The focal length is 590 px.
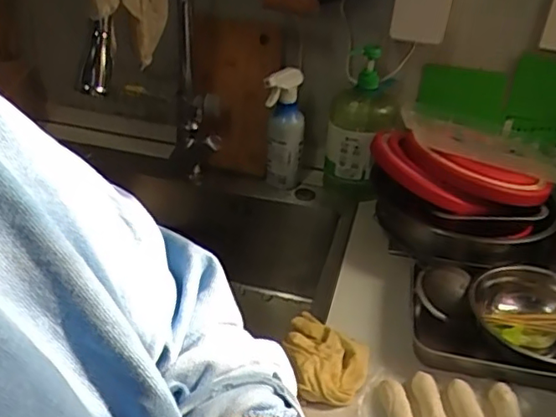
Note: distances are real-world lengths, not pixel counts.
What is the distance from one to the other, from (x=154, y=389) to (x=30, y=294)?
0.06 metres

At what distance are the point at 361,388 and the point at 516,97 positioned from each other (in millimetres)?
568

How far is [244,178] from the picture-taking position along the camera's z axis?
1.14m

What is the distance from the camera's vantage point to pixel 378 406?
0.69m

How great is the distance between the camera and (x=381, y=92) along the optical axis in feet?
3.37

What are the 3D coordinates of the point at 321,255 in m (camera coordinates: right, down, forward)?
(0.080, 0.086, 1.067)

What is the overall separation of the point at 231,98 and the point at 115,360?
97.3 cm

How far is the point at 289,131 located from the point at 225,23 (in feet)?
0.79

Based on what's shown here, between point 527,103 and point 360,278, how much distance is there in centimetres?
40.9

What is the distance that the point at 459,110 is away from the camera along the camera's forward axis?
3.334 ft

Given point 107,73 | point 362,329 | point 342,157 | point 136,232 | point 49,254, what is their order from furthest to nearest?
1. point 342,157
2. point 362,329
3. point 107,73
4. point 136,232
5. point 49,254

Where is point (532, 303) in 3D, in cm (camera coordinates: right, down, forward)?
(35.9, 13.4, 82.4)

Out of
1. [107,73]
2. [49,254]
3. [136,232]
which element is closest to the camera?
[49,254]

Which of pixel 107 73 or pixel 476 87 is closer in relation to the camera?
pixel 107 73

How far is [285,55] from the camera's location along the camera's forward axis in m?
1.12

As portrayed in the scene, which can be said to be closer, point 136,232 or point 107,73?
point 136,232

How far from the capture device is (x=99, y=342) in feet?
0.72

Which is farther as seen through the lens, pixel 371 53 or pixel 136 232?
pixel 371 53

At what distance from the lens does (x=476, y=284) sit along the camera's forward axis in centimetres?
79.2

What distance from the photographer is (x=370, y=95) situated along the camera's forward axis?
102.0 cm

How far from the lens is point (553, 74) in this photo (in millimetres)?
920

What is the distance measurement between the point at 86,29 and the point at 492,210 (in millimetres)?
835

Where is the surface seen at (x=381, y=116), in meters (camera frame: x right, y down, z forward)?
(0.180, -0.160, 1.021)
